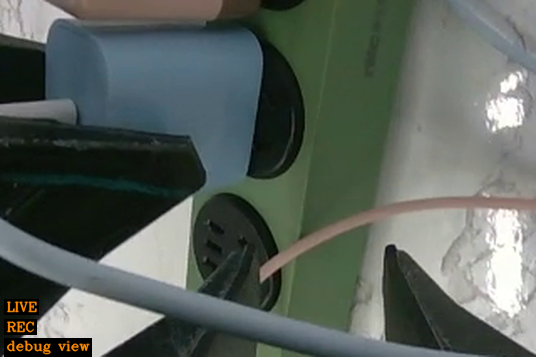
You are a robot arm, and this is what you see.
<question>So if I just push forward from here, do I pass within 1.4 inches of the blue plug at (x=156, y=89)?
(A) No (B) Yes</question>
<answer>A</answer>
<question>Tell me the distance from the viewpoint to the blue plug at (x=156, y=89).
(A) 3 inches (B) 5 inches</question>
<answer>B</answer>
